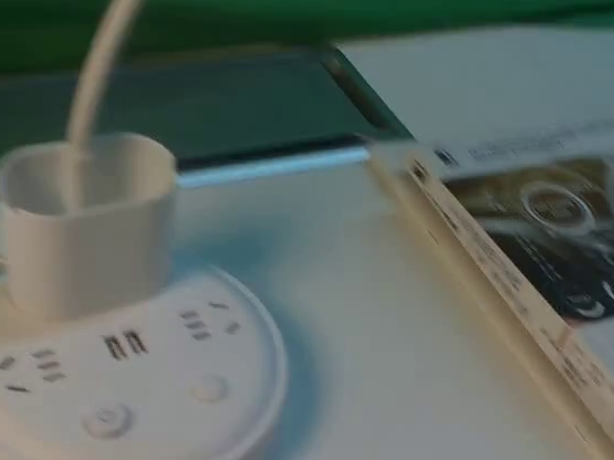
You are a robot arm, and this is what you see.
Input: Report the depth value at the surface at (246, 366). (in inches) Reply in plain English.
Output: The range from the camera to the surface at (246, 366) is 15.8 in.
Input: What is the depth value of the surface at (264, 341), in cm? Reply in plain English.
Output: The estimated depth of the surface at (264, 341) from the camera is 41.3 cm.
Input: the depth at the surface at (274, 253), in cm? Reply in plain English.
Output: Relative to the camera, the surface at (274, 253) sits at a depth of 48.4 cm.
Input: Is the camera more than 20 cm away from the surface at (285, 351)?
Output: yes
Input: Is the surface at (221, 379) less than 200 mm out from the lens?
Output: no
